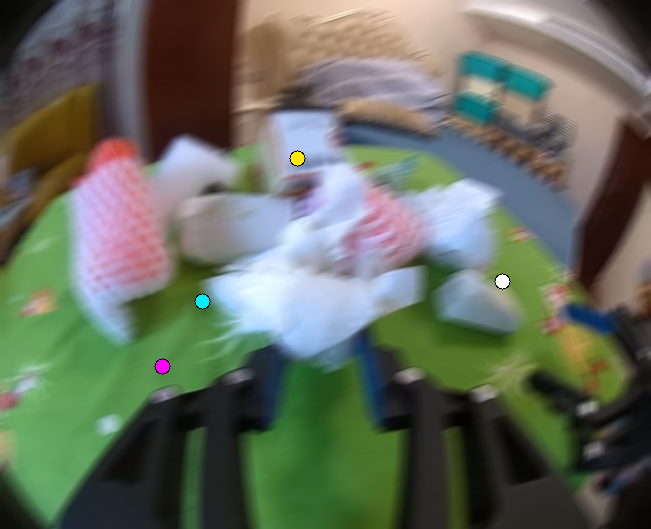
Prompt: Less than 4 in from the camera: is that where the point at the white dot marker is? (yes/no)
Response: no

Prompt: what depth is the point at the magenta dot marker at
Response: approximately 4.9 in

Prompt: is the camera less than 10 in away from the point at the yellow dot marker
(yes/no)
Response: yes

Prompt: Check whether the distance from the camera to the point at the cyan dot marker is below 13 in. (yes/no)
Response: yes

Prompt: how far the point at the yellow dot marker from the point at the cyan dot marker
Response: approximately 4.6 in

